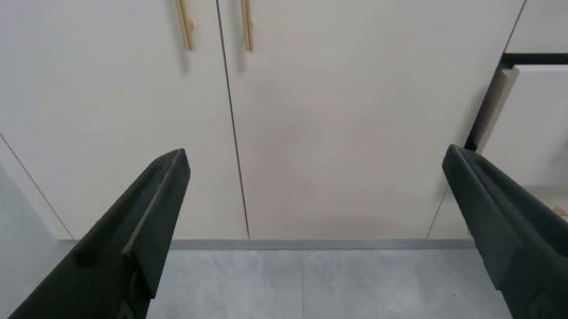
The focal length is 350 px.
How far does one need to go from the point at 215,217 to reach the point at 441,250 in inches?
21.24

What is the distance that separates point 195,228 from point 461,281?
1.997ft

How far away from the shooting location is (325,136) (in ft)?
1.886

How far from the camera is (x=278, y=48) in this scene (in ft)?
1.555

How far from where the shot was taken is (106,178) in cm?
65.7

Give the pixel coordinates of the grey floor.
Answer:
[304,298]

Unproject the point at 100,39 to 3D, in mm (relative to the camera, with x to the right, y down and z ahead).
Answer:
(-245, -159, 471)

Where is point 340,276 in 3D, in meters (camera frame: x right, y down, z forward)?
(0.129, 0.266, 0.780)

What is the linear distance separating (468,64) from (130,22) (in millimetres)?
461

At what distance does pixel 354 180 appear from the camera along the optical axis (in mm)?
643

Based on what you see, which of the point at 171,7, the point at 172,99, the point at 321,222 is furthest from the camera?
the point at 321,222

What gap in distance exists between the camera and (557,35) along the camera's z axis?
46.3 centimetres

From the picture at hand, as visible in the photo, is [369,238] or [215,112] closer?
[215,112]

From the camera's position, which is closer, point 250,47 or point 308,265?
point 250,47

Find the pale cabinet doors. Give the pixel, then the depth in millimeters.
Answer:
[272,107], 539 millimeters

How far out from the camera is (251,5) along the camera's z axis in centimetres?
43.6

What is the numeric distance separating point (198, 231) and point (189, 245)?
0.088 meters

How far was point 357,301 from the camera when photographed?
0.743 m

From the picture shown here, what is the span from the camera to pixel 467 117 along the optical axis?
1.799 ft
